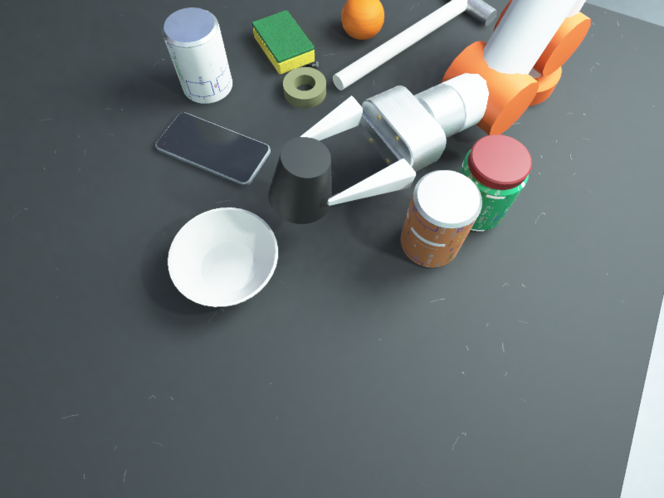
> What's the range from the camera to the spot at (217, 70)?
about 26.1in
> What distance separates the spot at (208, 129) from the camera?
about 26.6in
> Depth reading at the spot at (196, 157)?
about 25.8in
> Now determine: the bowl seen at (222, 256) or the sponge seen at (283, 41), which is farther from the camera?
the sponge
> What's the range from the camera to the can seen at (197, 54)?
about 24.5in
